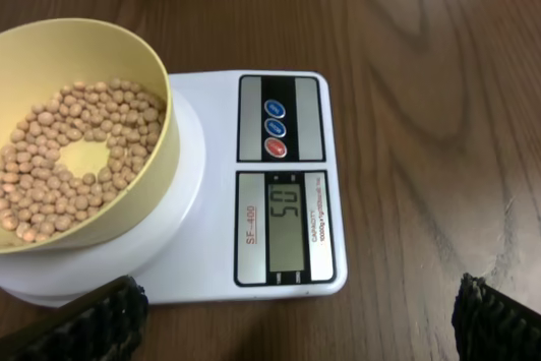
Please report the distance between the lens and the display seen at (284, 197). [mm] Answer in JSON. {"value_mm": 198}
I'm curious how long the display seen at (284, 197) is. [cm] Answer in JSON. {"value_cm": 5.1}
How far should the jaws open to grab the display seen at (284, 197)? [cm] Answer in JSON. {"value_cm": 1.9}
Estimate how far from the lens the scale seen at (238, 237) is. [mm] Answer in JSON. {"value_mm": 186}
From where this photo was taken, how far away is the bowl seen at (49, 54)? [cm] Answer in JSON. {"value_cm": 17.9}
